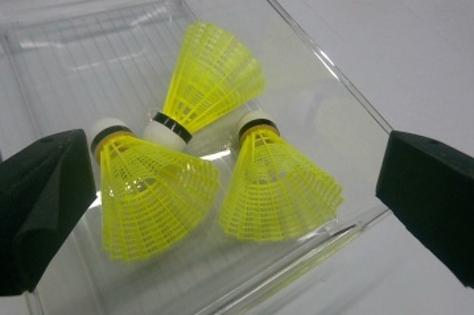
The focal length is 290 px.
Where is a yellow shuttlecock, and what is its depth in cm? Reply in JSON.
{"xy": [283, 200], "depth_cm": 16.4}
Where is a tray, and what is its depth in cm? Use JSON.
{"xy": [70, 59], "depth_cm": 21.6}
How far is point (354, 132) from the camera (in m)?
0.230
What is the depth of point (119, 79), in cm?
21.5
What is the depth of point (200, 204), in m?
0.168
